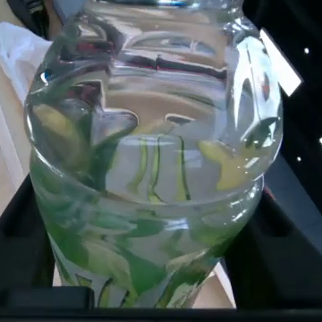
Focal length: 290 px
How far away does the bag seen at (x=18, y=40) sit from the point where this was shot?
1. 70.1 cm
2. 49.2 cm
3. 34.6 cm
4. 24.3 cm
2
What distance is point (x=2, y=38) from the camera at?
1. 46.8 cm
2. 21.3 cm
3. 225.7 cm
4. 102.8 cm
1
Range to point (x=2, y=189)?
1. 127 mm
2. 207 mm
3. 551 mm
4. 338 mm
4
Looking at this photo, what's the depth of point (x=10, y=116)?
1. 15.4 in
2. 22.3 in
1
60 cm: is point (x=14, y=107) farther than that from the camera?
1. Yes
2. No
2
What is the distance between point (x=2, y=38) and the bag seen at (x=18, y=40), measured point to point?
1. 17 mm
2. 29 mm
2
